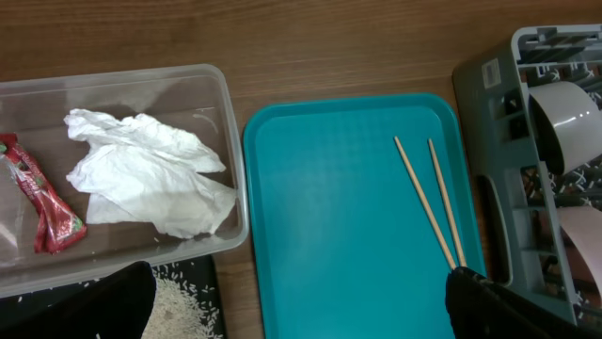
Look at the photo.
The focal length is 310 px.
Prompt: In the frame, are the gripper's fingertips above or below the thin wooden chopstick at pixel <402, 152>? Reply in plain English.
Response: In the frame, the gripper's fingertips are below the thin wooden chopstick at pixel <402, 152>.

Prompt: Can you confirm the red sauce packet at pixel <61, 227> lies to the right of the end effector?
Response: No.

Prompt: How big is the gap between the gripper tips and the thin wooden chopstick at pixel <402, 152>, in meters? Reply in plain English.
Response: The gap from the gripper tips to the thin wooden chopstick at pixel <402, 152> is around 0.371 meters.

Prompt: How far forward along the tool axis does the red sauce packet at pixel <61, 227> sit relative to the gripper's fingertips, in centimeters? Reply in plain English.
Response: Along the tool axis, the red sauce packet at pixel <61, 227> sits beyond the tool tip by 20.0 centimeters.

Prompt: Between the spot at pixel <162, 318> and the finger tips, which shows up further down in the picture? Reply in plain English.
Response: In the picture, the spot at pixel <162, 318> appears further down.

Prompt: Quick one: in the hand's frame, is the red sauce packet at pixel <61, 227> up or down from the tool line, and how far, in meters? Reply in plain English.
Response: The up/down offset of the red sauce packet at pixel <61, 227> from the tool axis, in the gripper frame, is 0.131 meters down.

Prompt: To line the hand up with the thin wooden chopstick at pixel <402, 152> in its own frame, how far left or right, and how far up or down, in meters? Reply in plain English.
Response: To line the gripper up with the thin wooden chopstick at pixel <402, 152> in its own frame, it should move 0.142 meters to the right and 0.095 meters down.

